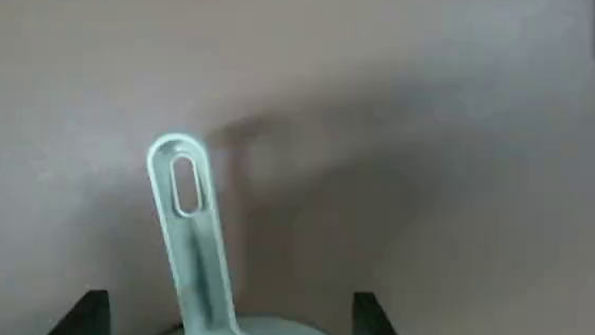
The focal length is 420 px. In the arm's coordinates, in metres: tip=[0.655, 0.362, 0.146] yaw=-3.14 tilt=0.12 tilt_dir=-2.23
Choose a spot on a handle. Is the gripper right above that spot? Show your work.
Handle: pixel (193, 238)
Going straight down, the gripper lands at: (233, 227)
Error right in the image: about -0.021 m
Error up in the image: about 0.008 m (measured in the arm's xy plane; from this camera angle, the point appears below the landing spot)
Image right, in the arm's axes = (cos(yaw), sin(yaw)) = (cos(-3.14), sin(-3.14)) = (-1.000, -0.002)
Image up, in the arm's axes = (-sin(yaw), cos(yaw)) = (0.002, -1.000)
Move = error right * image right + error up * image up = -0.021 * (-1.000, -0.002) + 0.008 * (0.002, -1.000) = (0.021, -0.008) m
Goal = tip + move = (0.655, 0.362) + (0.021, -0.008) = (0.676, 0.354) m
Distance to move = sqrt(0.021^2 + (-0.008)^2) = 0.022 m
Lined up (within 0.02 m)? 0.022 >= 0.02, so no
